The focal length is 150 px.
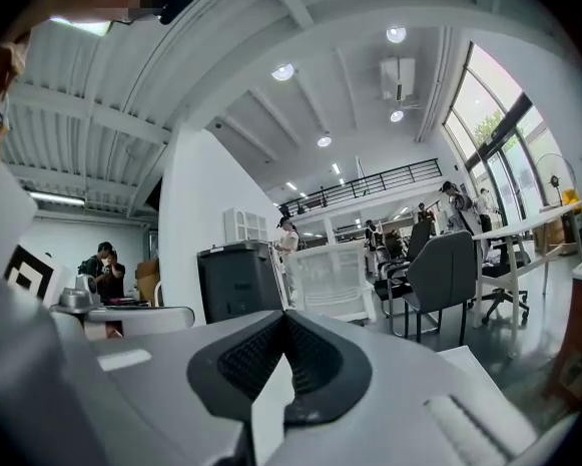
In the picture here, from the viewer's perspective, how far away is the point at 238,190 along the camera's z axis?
3.12 meters

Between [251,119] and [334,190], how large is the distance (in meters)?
4.12

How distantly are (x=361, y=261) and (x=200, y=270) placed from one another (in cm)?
119.4

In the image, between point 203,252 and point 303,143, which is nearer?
point 203,252

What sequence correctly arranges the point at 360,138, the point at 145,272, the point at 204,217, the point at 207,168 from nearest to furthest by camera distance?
the point at 145,272 → the point at 204,217 → the point at 207,168 → the point at 360,138

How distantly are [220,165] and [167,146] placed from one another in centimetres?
147.4

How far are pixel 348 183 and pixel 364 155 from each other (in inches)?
50.69

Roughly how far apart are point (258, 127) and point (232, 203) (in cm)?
396.5

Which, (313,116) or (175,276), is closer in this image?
(175,276)

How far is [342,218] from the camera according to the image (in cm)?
581.6

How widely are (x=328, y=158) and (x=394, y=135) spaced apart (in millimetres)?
2746

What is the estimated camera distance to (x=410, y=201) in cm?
463.6

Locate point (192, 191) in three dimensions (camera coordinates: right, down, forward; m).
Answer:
(-0.871, -0.373, 1.174)

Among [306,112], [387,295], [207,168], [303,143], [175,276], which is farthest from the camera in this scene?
[303,143]

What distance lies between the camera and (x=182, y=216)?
1041 mm

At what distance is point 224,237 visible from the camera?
8.147 ft

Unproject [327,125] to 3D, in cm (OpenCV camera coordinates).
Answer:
(135.9, -395.0, 486.4)

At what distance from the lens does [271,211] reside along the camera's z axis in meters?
4.24

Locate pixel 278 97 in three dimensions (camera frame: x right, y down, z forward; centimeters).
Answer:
(-33.5, -435.4, 391.3)

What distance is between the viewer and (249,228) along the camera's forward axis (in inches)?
111.87

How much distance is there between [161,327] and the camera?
88mm

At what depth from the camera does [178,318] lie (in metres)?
0.10

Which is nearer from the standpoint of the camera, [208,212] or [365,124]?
[208,212]
